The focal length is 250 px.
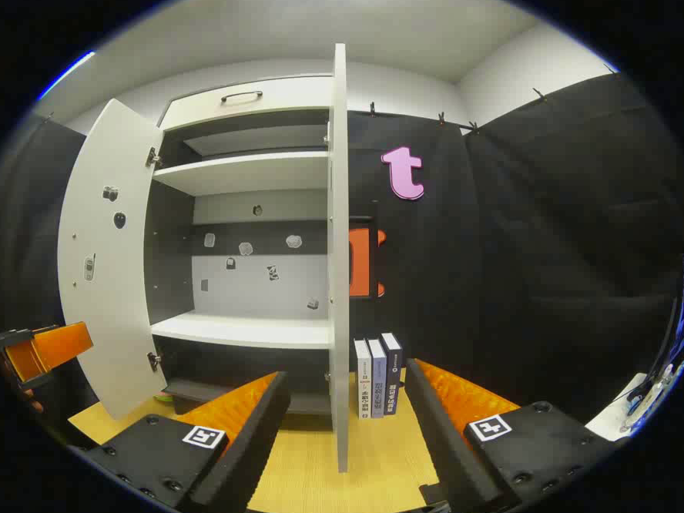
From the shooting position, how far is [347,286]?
0.222 metres

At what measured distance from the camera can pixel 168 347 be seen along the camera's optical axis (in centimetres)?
51.3

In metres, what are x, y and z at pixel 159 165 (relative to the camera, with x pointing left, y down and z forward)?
(0.494, -0.288, 0.490)

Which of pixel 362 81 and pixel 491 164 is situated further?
pixel 362 81

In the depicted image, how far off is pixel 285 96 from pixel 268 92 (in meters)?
0.054

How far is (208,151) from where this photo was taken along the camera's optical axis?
66.3cm

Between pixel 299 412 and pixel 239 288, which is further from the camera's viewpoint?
pixel 239 288

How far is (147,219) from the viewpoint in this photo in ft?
1.576

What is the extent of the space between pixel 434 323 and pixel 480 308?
23.3 centimetres

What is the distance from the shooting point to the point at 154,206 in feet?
1.657

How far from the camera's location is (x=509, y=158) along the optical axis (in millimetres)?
790

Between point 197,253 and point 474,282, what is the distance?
1.055 m

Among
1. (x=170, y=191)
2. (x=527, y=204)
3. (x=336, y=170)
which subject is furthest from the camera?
(x=527, y=204)

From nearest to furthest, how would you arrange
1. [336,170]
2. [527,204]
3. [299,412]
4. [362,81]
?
[336,170] < [299,412] < [527,204] < [362,81]

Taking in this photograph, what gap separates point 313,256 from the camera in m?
0.724

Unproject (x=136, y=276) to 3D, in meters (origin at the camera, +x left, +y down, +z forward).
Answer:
(0.477, 0.048, 0.421)

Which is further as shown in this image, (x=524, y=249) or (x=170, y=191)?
(x=524, y=249)

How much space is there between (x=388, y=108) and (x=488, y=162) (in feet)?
1.928

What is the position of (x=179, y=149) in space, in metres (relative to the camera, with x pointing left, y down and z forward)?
(0.493, -0.379, 0.559)

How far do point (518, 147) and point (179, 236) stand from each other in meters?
1.322

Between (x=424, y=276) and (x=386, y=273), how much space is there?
0.518 ft

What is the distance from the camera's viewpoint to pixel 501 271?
848 mm

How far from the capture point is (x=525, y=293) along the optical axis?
73.3 centimetres
